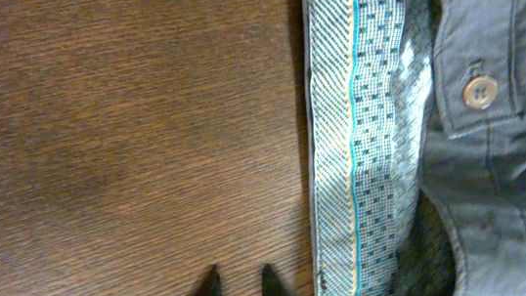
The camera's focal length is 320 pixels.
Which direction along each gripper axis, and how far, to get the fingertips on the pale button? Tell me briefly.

To get to the pale button: 11.5 cm right, 4.0 cm up and 8.2 cm forward.

